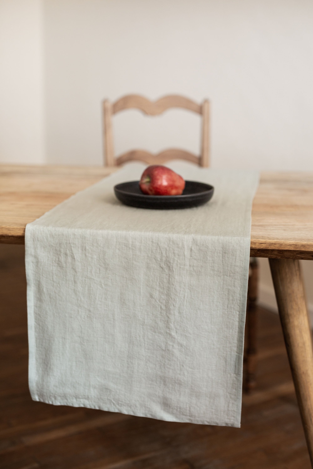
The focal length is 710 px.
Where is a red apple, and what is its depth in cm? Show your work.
Position in the image: (161, 181)
Edge pixels: (141, 178), (184, 185)
Size in the image = sqrt((184 - 141)**2 + (185 - 178)**2) = 44 px
Real size ~ 9.1 cm
Depth = focal length * real size / size in the image = 710 * 9.1 / 44 = 146.8 cm
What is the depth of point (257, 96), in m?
2.712
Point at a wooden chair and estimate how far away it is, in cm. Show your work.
Position in the image: (189, 157)
Edge pixels: (133, 94), (253, 387)
Size in the image = sqrt((253 - 133)**2 + (387 - 94)**2) = 317 px
Real size ~ 101.1 cm
Depth = focal length * real size / size in the image = 710 * 101.1 / 317 = 226.4 cm
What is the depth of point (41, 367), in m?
1.378
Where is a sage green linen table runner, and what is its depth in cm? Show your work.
Position in the image: (142, 301)
Edge pixels: (96, 408), (198, 168)
Size in the image = sqrt((198 - 96)**2 + (408 - 168)**2) = 261 px
Real size ~ 48.5 cm
Depth = focal length * real size / size in the image = 710 * 48.5 / 261 = 131.9 cm
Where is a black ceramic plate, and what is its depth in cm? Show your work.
Position in the image: (163, 202)
Edge pixels: (116, 195), (212, 194)
Size in the image = sqrt((212 - 116)**2 + (195 - 194)**2) = 96 px
Real size ~ 19.6 cm
Depth = focal length * real size / size in the image = 710 * 19.6 / 96 = 145.0 cm
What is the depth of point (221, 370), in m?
1.317
